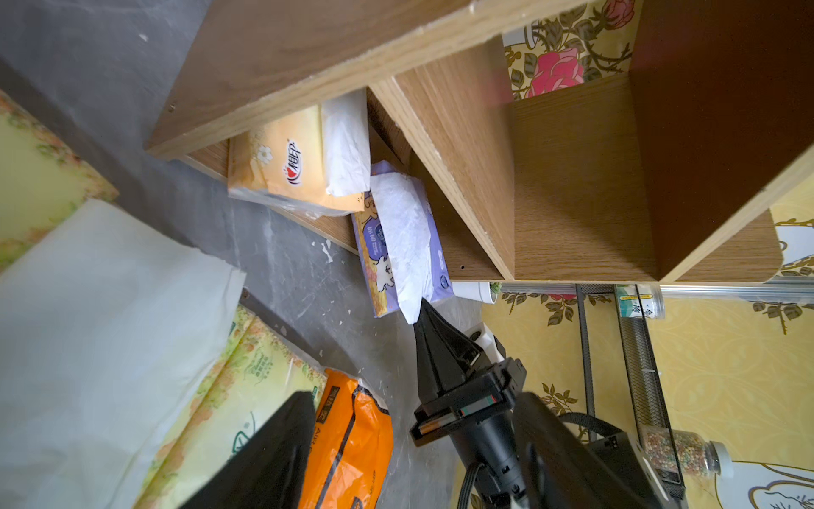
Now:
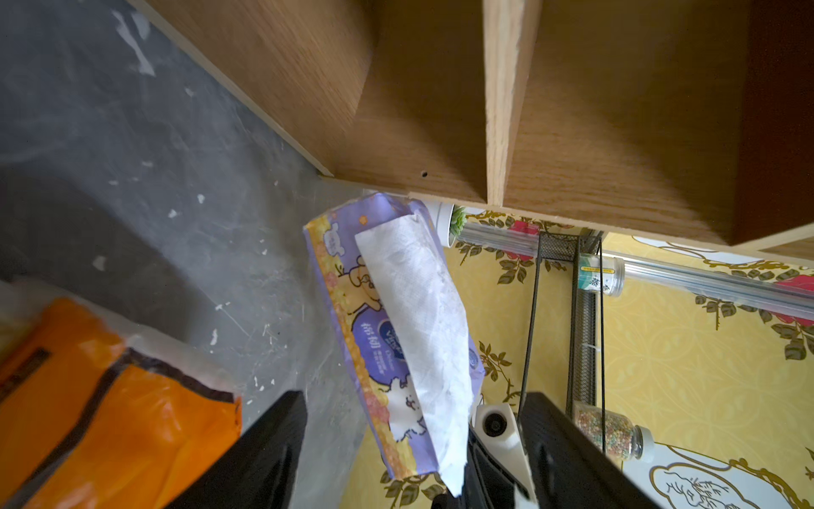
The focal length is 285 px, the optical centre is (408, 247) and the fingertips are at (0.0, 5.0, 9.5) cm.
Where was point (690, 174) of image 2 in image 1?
[625, 240]
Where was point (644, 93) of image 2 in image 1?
[586, 195]
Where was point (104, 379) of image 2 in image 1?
[352, 398]
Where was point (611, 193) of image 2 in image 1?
[579, 260]
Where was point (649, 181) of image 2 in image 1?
[600, 249]
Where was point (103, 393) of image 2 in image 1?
[353, 405]
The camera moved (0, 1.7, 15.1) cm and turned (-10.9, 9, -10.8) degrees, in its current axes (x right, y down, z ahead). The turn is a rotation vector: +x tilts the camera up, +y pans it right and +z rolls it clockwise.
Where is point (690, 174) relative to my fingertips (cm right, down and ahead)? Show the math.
Match in image 1: (625, 240)
Lens distortion: small
Corrected for the turn = (625, 240) rotated by (10.9, -9, 10.8) degrees = (566, 222)
Parallax in x = 566 - 690 = -124 px
Pixels from centre = 566 - 408 = 158 px
Depth = (focal length · move right - pixels from centre · move ahead) / parallax = (285 · 0 - 158 · 15.1) / (-124) = (0 - 2385.8) / (-124) = -2385.8 / (-124) = 19.2 cm
Right of the camera ≈ 19.1 cm
Down from the camera ≈ -4.6 cm
Offset = (right, down, depth) - fingertips = (19.1, -4.6, 19.2) - (0.0, 5.0, 9.5) = (19.1, -9.6, 9.7) cm
If I closed now, would that point be between the fingertips? no
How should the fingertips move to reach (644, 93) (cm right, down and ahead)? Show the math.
Match in image 1: (586, 195)
Lens distortion: small
Corrected for the turn = (586, 195) rotated by (10.9, -9, 10.8) degrees = (546, 173)
Parallax in x = 546 - 644 = -98 px
Pixels from centre = 546 - 408 = 138 px
Depth = (focal length · move right - pixels from centre · move ahead) / parallax = (285 · 0 - 138 · 15.1) / (-98) = (0 - 2083.8) / (-98) = -2083.8 / (-98) = 21.3 cm
Right of the camera ≈ 17.7 cm
Down from the camera ≈ -10.8 cm
Offset = (right, down, depth) - fingertips = (17.7, -10.8, 21.3) - (0.0, 5.0, 9.5) = (17.7, -15.8, 11.8) cm
If I closed now, would that point be between the fingertips? no
